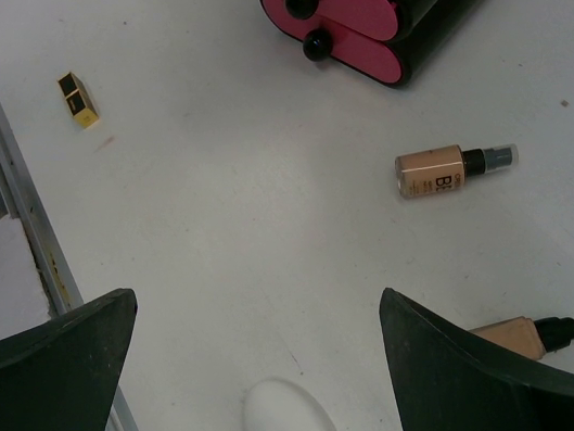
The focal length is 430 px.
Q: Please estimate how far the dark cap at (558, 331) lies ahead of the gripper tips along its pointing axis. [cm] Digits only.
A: 6.5
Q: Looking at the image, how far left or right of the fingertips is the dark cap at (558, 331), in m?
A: 0.206 to the right
